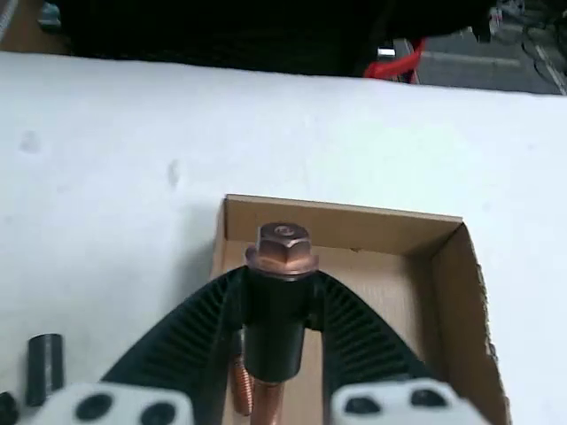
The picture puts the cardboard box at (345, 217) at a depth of 25.3 cm.
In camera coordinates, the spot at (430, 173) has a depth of 32.4 cm.
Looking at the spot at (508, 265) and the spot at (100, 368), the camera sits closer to the spot at (100, 368).
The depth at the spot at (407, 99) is 36.2 cm.
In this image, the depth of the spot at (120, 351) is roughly 22.7 cm.
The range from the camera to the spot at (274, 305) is 11.7 cm.
